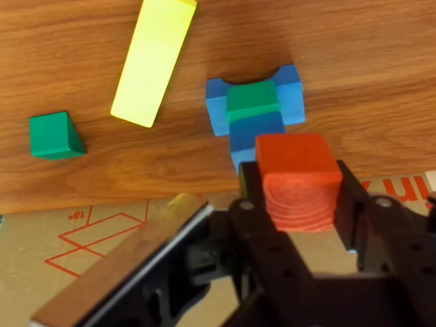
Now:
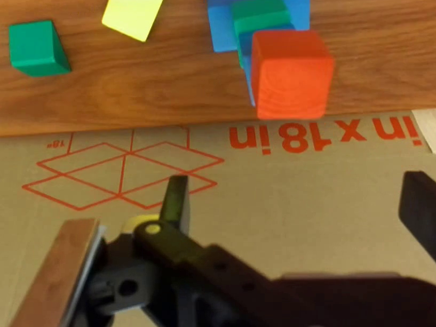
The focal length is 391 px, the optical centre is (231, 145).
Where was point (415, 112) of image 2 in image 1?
[427, 172]
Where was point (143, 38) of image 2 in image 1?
[149, 125]
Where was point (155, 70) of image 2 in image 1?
[163, 148]
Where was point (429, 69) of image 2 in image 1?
[434, 134]
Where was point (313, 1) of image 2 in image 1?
[309, 80]
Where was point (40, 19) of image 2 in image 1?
[56, 111]
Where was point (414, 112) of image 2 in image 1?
[426, 172]
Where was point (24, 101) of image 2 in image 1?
[45, 180]
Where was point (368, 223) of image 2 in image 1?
hidden
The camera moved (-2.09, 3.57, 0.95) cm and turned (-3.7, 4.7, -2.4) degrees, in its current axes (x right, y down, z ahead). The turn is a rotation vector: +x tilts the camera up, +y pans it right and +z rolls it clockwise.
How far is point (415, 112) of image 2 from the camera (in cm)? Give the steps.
Match in image 1: (427, 172)
Lens distortion: small
With the camera's turn undone = (427, 172) rotated by (3.7, -4.7, 2.4) degrees = (387, 153)
Parallax in y = 153 - 112 = 41 px
Pixels from centre = 153 - 145 = 8 px
Depth = (focal length · move down - pixels from centre · move ahead) / parallax = (391 · 3.57 - 8 · 0.95) / 41 = (1395.87 - 7.6) / 41 = 1388.27 / 41 = 33.9 cm
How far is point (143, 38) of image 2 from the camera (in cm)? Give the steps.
Match in image 1: (149, 125)
Lens distortion: small
With the camera's turn undone = (149, 125) rotated by (3.7, -4.7, 2.4) degrees = (116, 95)
Parallax in y = 95 - 38 = 57 px
Pixels from centre = 95 - 145 = -50 px
Depth = (focal length · move down - pixels from centre · move ahead) / parallax = (391 · 3.57 - (-50) · 0.95) / 57 = (1395.87 - (-47.5)) / 57 = 1443.37 / 57 = 25.3 cm
